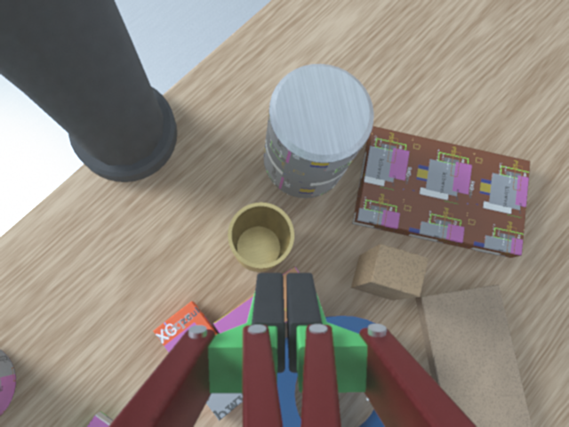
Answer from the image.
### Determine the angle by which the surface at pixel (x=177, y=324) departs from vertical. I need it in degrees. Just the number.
90

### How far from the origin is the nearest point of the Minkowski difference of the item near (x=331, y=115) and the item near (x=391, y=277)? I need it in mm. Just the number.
62

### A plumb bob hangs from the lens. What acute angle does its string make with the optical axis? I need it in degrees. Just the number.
13

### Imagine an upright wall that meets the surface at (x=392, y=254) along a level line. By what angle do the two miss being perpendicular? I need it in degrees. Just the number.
0

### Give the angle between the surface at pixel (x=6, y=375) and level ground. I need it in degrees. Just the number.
90

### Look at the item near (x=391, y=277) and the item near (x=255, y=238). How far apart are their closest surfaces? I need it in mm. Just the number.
62

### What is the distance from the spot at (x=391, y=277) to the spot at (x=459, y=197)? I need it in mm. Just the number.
120

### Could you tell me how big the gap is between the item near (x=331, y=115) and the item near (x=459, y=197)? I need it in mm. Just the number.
16

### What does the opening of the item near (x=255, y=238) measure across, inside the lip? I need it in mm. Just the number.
44

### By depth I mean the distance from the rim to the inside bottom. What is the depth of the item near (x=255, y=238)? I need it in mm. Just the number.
65

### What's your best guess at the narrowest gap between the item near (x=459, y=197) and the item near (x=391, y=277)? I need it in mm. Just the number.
27

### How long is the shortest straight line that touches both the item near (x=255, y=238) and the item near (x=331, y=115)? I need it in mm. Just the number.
29

